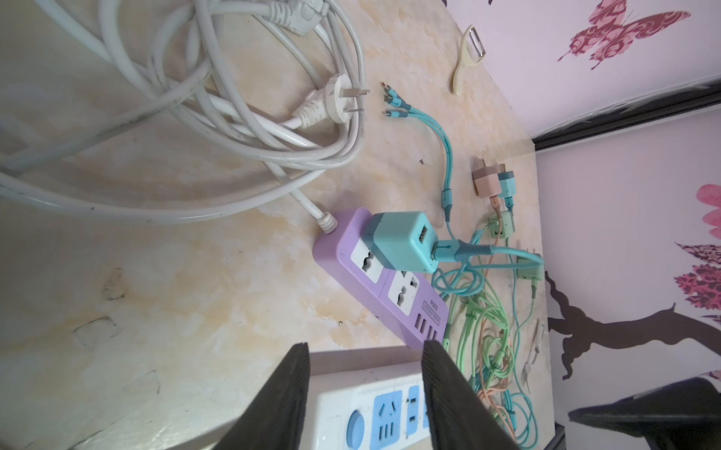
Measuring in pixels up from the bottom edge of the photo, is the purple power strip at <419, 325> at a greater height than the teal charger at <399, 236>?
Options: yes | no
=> no
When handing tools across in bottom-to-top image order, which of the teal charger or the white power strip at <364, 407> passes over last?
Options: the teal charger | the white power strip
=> the teal charger
